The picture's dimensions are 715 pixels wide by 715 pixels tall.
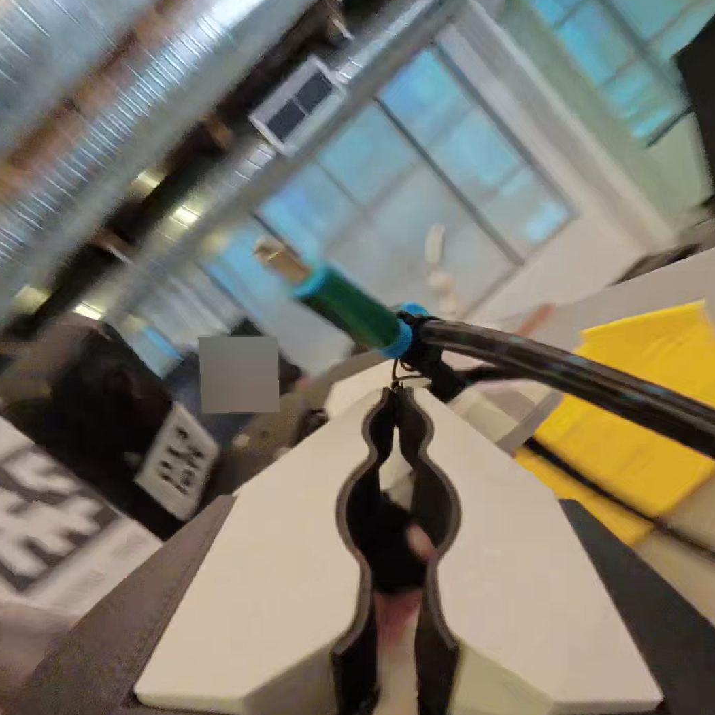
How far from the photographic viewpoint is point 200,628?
68mm

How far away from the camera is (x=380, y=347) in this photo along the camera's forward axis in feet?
0.465

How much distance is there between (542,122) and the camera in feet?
17.122

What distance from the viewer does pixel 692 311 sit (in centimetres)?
37.7

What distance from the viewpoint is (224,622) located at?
69 millimetres

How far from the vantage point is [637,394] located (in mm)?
92

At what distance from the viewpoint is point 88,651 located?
6.6cm
